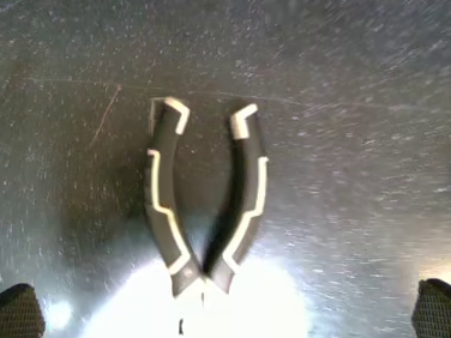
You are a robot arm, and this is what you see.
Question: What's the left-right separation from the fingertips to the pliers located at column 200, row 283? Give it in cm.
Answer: left by 1.3 centimetres

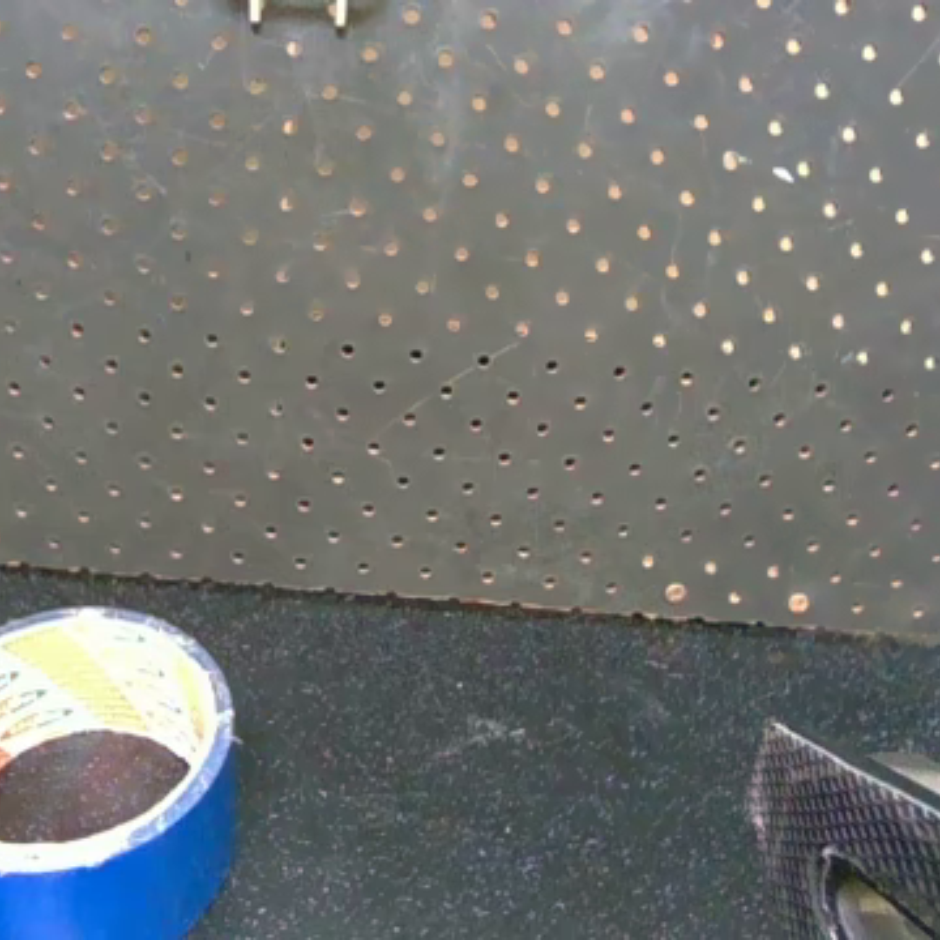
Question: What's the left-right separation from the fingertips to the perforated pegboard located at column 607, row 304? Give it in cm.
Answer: right by 8.9 centimetres

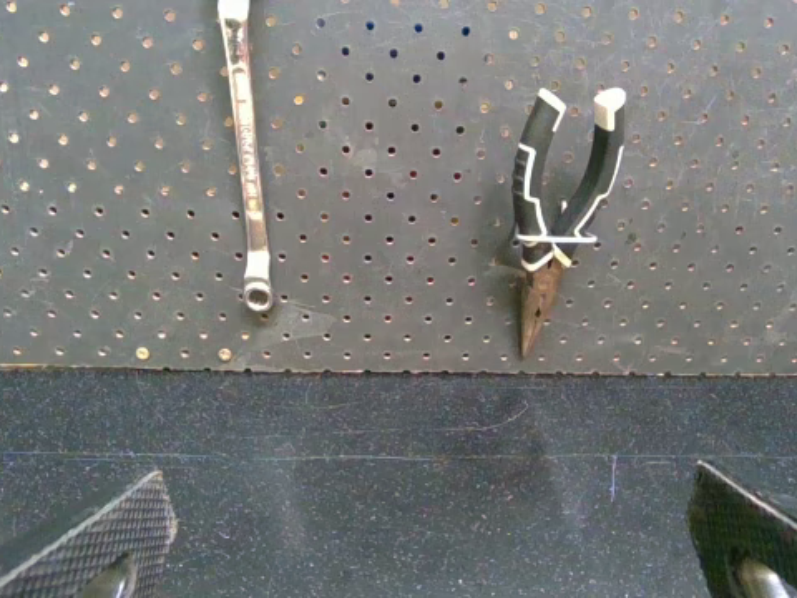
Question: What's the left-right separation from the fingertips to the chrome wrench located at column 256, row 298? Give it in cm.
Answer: left by 11.5 centimetres

